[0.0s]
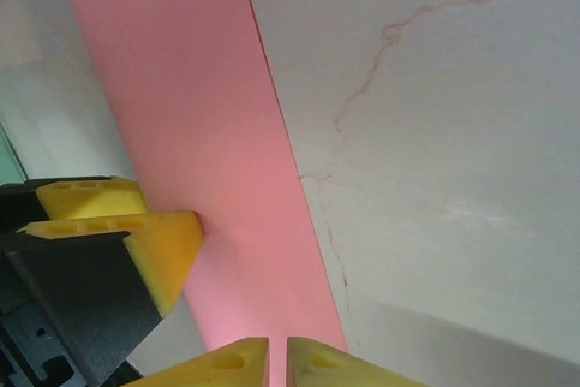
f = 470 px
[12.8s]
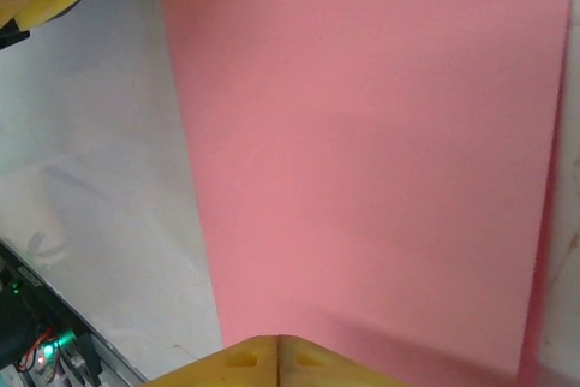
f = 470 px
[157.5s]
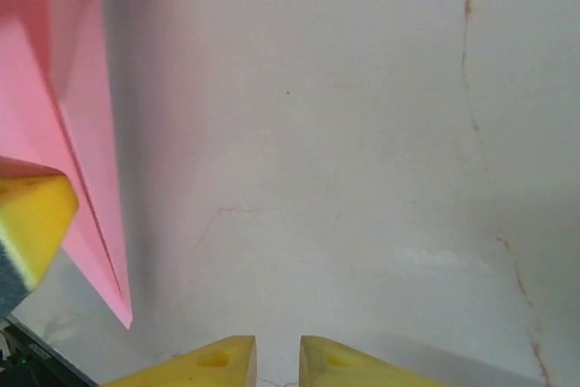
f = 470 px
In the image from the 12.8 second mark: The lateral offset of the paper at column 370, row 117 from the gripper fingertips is 0.019 meters right.
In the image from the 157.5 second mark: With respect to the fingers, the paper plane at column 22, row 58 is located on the left.
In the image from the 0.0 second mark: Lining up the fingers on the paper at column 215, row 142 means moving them 0.022 meters left and 0.011 meters up.
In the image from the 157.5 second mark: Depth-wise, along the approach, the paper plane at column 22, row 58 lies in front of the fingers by 0.081 meters.
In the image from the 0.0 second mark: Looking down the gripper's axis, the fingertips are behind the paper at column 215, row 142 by 0.091 meters.
